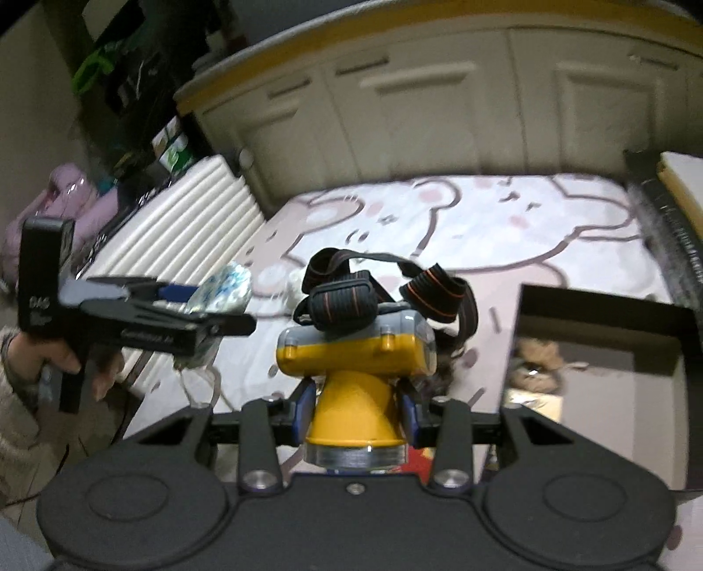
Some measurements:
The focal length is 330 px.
Input: Could you check which is nearer to the camera, the open black box at column 602, row 316 or the yellow headlamp at column 354, row 365?
Output: The yellow headlamp
Input: Give an estimate of the distance between the open black box at column 602, row 316 and the yellow headlamp at column 354, row 365. [mm]
Output: Approx. 276 mm
Input: Check whether the distance from the camera to the point at column 449, row 254 is below 900 mm. Return a boolean.
Output: True
Input: Could you tell me how far apart the point at column 143, row 134 and the point at column 368, row 301 really are, in mm?
Output: Approx. 892 mm
